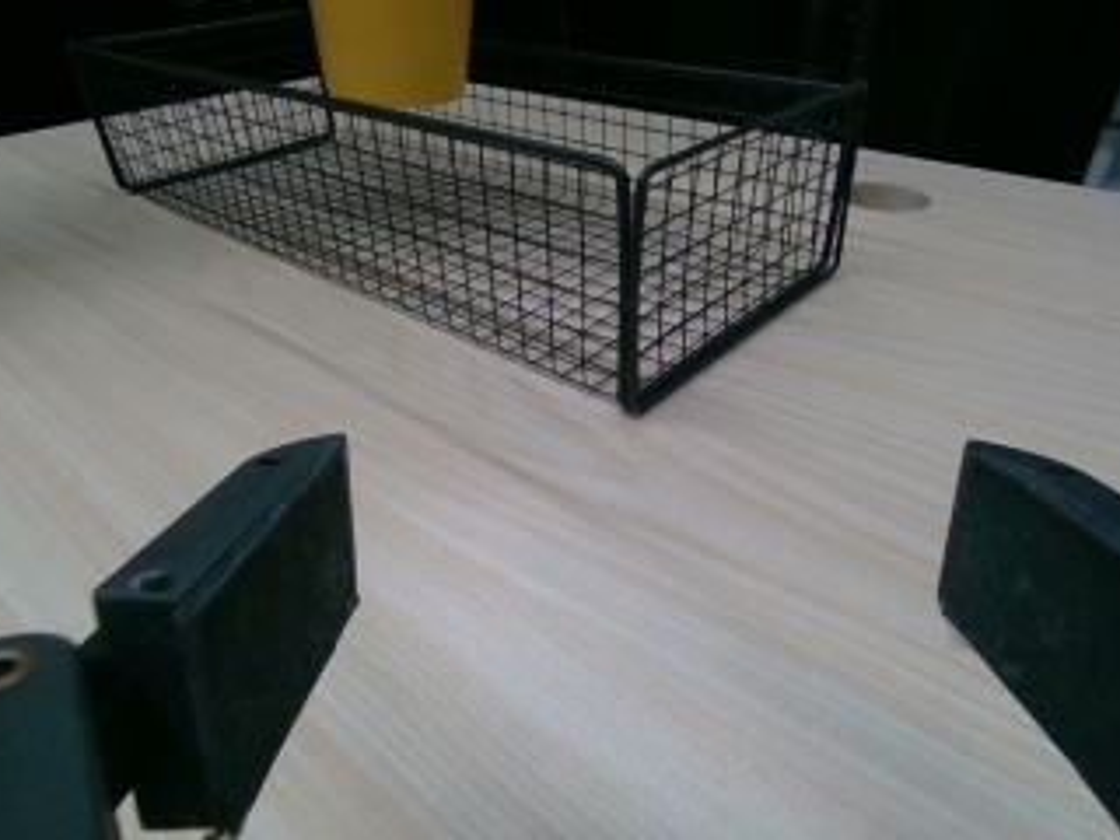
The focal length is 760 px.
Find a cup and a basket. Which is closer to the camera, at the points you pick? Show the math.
Cup: at (390, 43), depth ≈ 29.5 cm
Basket: at (446, 201), depth ≈ 40.4 cm
Compare the depths: 29.5 < 40.4
Closer: cup
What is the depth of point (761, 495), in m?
0.209
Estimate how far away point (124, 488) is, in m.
0.217
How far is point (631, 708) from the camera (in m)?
0.156
